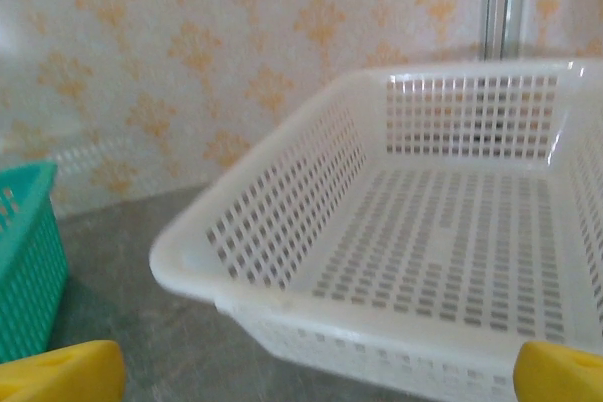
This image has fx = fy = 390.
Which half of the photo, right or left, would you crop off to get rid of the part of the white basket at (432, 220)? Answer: Right.
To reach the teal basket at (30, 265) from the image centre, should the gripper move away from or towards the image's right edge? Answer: Away from.
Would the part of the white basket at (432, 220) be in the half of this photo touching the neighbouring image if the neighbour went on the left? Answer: No.
